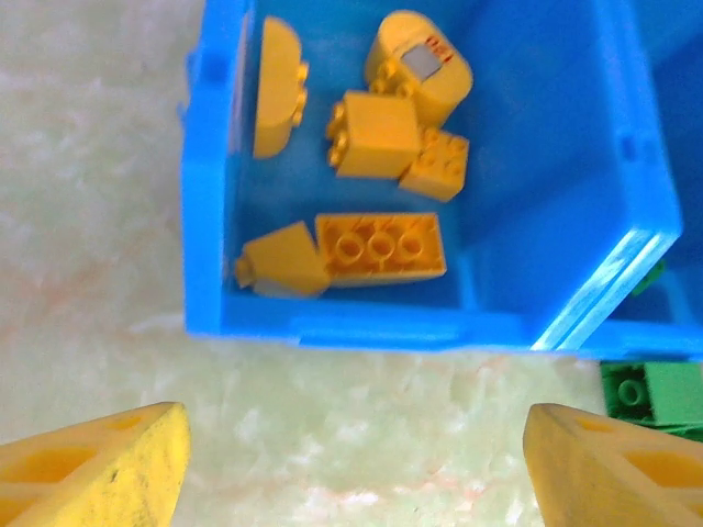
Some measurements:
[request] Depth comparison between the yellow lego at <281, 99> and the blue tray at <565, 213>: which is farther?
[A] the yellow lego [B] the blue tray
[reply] [A] the yellow lego
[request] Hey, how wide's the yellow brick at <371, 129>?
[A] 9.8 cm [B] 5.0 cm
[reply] [B] 5.0 cm
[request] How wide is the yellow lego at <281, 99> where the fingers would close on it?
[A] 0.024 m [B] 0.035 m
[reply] [A] 0.024 m
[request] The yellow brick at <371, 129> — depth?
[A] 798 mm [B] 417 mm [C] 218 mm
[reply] [C] 218 mm
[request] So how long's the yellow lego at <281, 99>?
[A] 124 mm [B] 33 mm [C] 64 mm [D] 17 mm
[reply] [C] 64 mm
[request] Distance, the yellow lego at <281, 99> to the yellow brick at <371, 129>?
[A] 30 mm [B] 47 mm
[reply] [B] 47 mm
